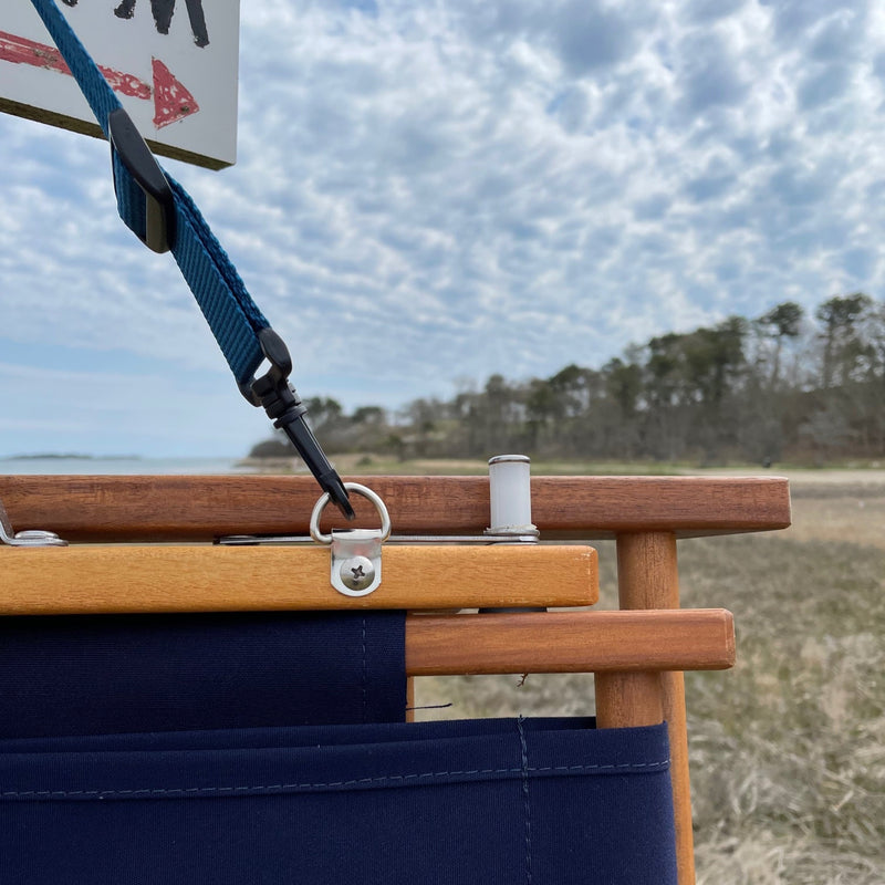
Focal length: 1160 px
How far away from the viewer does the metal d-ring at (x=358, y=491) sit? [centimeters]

~37.0 centimeters.

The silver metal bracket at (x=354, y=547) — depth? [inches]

~13.9 inches.

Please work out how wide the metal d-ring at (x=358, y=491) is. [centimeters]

~2.3 centimeters.

